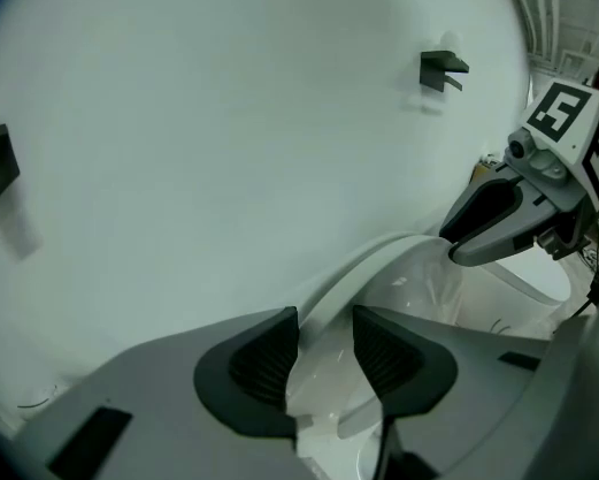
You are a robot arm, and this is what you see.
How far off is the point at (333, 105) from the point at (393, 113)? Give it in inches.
7.8 in

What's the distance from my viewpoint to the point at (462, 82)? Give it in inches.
13.6 in

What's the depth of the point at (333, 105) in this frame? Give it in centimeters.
28.8 cm

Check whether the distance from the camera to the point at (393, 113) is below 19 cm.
no

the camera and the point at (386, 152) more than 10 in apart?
yes

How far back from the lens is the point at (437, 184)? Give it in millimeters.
636 mm

